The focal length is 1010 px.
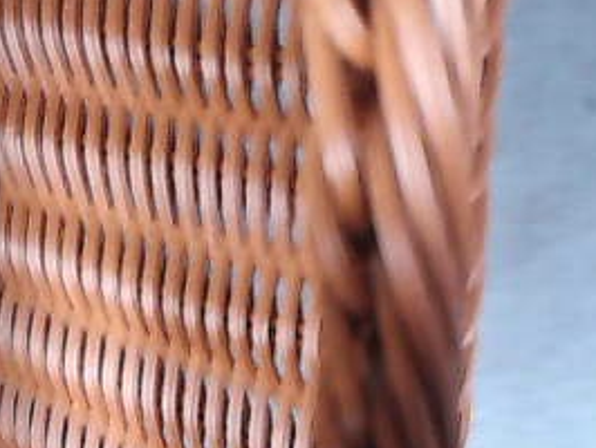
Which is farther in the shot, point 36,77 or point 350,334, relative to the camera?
point 36,77

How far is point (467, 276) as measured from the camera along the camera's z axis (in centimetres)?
9.3

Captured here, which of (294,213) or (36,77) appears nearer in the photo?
(294,213)

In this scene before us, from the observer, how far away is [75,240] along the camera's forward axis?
0.21 metres

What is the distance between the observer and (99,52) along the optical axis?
7.63 inches

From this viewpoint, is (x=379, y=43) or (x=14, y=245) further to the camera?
(x=14, y=245)

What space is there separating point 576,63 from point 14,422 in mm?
175

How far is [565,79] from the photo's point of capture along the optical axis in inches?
11.14

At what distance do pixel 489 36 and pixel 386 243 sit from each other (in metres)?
0.02

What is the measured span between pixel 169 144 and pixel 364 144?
0.332 ft

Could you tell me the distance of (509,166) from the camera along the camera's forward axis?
290 mm

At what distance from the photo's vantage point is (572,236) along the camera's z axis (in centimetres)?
28.8

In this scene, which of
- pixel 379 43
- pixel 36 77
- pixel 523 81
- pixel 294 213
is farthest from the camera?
pixel 523 81

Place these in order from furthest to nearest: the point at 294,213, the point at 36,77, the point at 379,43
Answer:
the point at 36,77 → the point at 294,213 → the point at 379,43

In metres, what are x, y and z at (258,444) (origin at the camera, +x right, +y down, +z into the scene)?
(-0.007, 0.041, 0.188)

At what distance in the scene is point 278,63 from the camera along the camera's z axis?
17.2 centimetres

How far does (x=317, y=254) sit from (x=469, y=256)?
0.01 metres

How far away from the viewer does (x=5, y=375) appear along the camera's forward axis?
22.9cm

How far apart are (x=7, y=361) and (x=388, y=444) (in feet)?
0.49

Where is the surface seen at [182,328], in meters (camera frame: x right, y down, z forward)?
(-0.022, 0.020, 0.195)

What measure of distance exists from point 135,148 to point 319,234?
10.4 centimetres

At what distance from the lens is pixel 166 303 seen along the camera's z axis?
196mm

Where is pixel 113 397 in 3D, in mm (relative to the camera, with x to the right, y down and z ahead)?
(-37, 35, 209)
